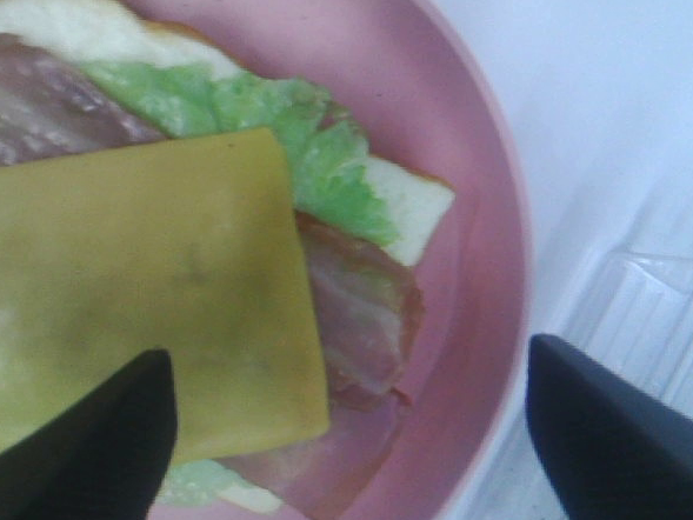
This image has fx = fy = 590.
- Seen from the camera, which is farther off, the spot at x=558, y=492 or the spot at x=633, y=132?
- the spot at x=633, y=132
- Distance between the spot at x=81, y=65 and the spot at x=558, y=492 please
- 13.5 centimetres
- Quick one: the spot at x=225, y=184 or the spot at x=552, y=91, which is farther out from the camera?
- the spot at x=552, y=91
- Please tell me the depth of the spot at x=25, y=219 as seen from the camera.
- 13.0 centimetres
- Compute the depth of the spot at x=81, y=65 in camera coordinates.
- 13.5 centimetres
